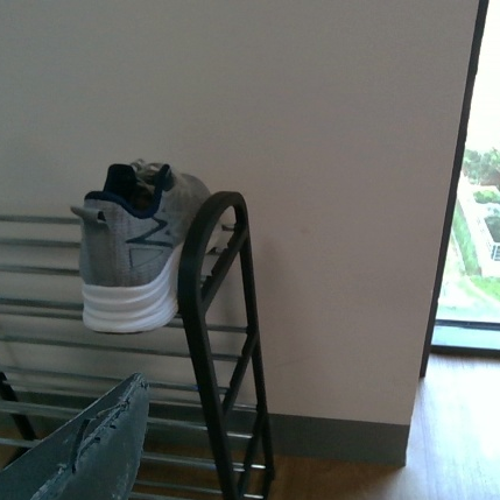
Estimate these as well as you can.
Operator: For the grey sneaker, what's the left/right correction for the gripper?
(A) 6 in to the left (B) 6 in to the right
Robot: (A)
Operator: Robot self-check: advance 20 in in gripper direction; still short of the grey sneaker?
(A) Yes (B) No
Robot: (B)
